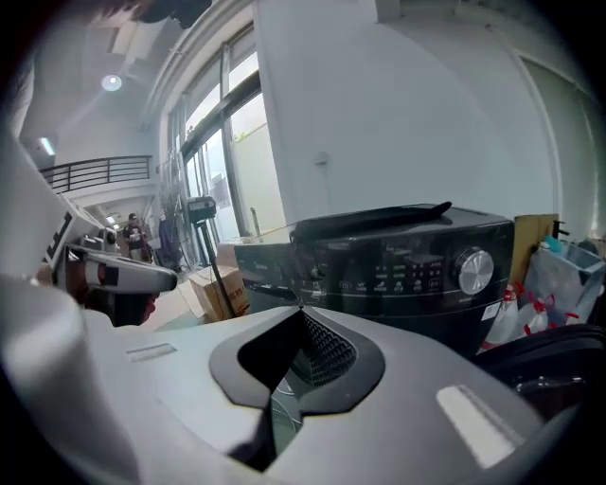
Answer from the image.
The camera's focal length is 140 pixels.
How far back from the lens is the surface at column 350, row 232 (centimetres)? Reply in plain English.
The camera is separated from the surface at column 350, row 232 by 23 centimeters.
How far back from the lens is the surface at column 186, row 154 (centimetres)? Reply in plain English.
The camera is separated from the surface at column 186, row 154 by 206 centimeters.
How far back from the lens is the surface at column 293, row 243 (centimetres)? Reply in plain English.
The camera is separated from the surface at column 293, row 243 by 25 centimeters.
How far back from the lens is the surface at column 205, row 173 (centimetres)? Reply in plain English.
The camera is separated from the surface at column 205, row 173 by 195 centimeters.
